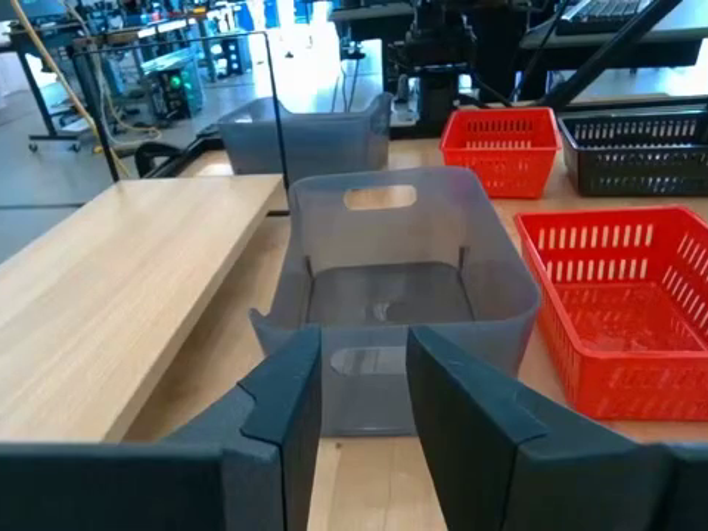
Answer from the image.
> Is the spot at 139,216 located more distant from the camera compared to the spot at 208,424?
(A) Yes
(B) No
A
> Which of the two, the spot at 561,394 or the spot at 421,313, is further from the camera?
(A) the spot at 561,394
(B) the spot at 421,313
B
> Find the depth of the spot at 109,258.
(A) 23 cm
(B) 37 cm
B
